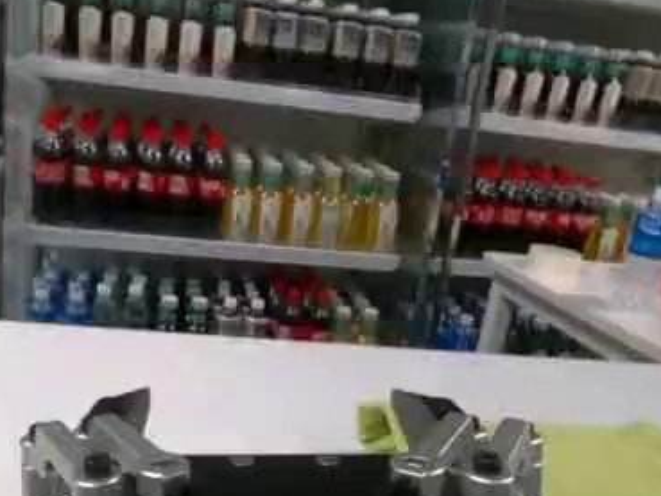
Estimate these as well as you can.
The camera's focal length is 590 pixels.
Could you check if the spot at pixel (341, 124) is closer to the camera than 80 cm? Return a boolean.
False
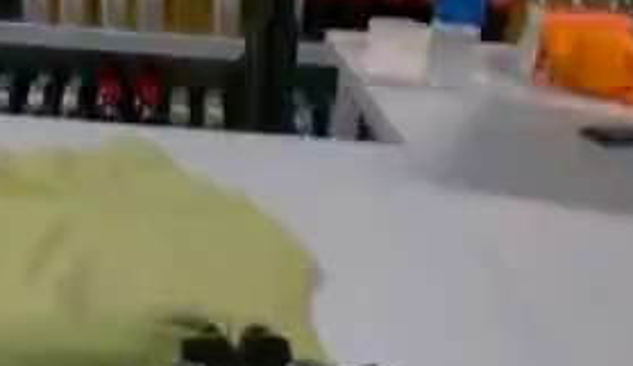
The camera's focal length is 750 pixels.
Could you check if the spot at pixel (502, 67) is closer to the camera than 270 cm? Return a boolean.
True
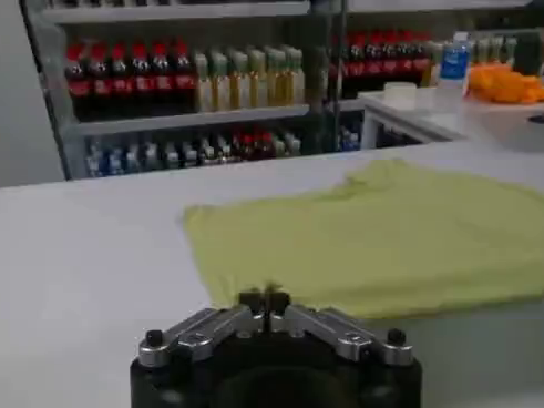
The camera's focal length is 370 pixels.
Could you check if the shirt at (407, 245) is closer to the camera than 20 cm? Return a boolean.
False
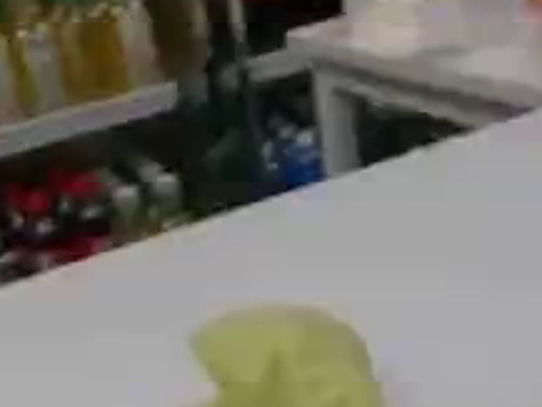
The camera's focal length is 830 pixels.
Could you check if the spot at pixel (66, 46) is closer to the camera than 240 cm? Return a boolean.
True
